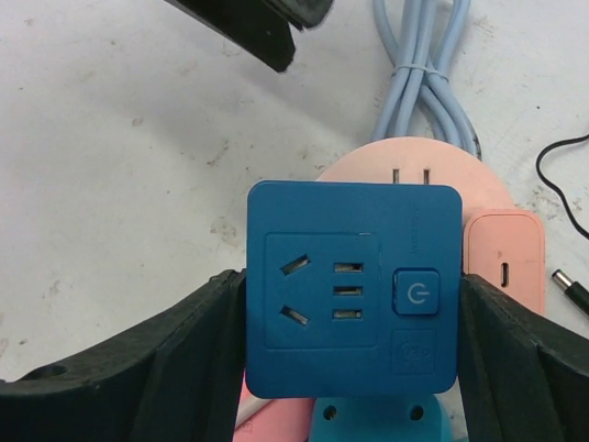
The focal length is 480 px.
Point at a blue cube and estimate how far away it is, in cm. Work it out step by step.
Pixel: (351, 279)
Edge pixels: (354, 183), (354, 396)
Size in pixels = 396 − 183 = 213 px
Real size ≈ 5.5 cm
Distance = focal length × real size ÷ size in pixels = 480 × 5.5 ÷ 213 = 12.4 cm
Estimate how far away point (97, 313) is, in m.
0.240
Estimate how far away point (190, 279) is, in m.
0.246
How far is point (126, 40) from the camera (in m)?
0.327
